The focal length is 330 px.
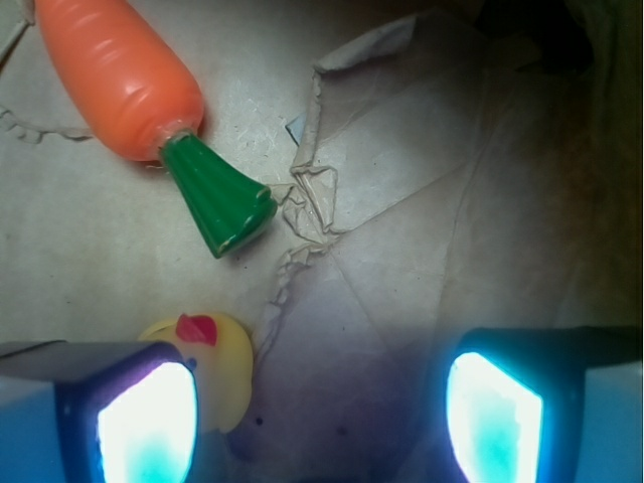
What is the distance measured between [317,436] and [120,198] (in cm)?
9.4

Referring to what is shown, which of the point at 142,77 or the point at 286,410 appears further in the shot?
the point at 286,410

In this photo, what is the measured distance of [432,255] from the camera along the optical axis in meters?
0.101

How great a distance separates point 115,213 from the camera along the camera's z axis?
98 millimetres

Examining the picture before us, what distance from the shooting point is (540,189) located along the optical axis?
98 millimetres

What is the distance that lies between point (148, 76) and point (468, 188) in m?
0.093

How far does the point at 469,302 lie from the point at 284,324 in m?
0.057

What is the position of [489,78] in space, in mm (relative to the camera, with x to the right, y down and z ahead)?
(56, -51, 97)

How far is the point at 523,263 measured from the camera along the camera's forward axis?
0.321 feet

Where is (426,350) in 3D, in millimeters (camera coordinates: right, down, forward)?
(37, 32, 101)

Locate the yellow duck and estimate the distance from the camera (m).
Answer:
(206, 370), 0.079 m

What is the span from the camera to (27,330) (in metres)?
0.095

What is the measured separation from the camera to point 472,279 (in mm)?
99

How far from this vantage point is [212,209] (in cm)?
7.9

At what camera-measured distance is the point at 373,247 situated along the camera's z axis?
102 mm

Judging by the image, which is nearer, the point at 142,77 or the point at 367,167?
the point at 142,77

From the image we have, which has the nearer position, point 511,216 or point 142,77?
point 142,77

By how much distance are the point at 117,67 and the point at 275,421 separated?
0.346 feet
